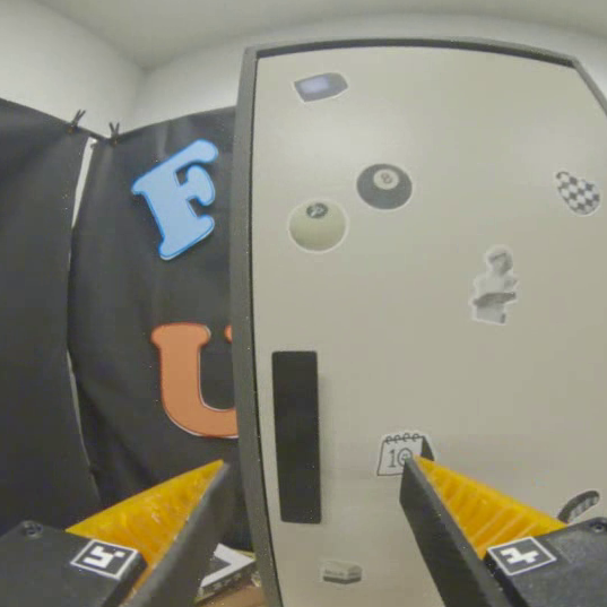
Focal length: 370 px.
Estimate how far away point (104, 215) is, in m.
1.025
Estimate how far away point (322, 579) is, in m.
0.273
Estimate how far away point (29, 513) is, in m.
0.717
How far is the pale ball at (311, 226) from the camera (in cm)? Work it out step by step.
Real span ≈ 4.4 cm
Edges: (288, 226), (346, 226)
Span in the image = 346 − 288 = 58 px
Depth = focal length × real span / span in the image = 370 × 4.4 / 58 = 28.1 cm
